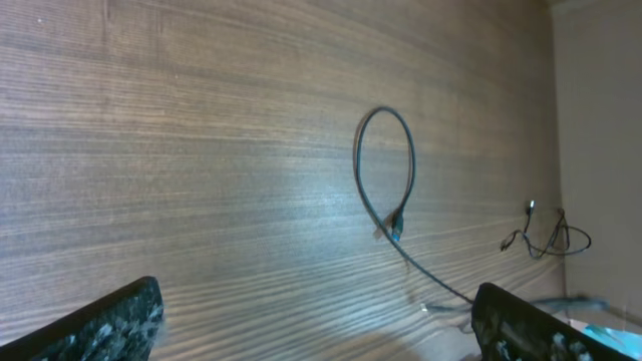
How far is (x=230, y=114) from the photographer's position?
29.5 centimetres

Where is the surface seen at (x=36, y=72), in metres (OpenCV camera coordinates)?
(-0.190, -0.073, 0.215)

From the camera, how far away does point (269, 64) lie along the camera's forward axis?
1.054 feet

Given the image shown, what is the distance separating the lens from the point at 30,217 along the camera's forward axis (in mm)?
210

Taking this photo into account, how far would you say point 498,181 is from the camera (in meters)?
0.61

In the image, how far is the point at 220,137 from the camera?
28.9 centimetres

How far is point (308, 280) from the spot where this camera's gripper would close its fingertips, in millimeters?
254

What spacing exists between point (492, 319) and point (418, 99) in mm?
422

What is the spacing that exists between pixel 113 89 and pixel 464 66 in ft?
1.71

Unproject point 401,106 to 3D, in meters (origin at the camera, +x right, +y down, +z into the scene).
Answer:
(0.109, -0.102, 0.444)

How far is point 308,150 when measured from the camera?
346 mm

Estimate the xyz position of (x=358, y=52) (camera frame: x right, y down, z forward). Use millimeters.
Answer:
(45, -158, 397)

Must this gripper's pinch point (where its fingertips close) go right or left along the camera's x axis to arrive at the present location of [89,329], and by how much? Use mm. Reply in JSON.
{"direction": "left", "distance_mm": 47}

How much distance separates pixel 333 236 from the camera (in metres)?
0.36

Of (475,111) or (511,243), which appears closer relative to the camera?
(475,111)

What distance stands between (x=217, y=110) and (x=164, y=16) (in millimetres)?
85

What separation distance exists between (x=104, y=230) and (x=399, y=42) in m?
0.41

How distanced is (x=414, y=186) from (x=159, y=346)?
348 millimetres

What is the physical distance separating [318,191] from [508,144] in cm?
47.5

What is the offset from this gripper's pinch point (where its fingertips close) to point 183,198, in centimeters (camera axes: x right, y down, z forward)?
(-11.3, -2.0, 17.2)

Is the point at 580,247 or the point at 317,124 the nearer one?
the point at 317,124

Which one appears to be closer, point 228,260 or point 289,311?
point 228,260

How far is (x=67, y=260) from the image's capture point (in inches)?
8.66

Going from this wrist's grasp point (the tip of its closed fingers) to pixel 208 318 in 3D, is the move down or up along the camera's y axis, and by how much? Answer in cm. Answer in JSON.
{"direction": "down", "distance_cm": 8.3}

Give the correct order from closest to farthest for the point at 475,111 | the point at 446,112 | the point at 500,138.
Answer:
the point at 446,112 < the point at 475,111 < the point at 500,138

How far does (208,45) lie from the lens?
28.5 centimetres

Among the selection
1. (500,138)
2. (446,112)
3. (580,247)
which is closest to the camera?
(446,112)
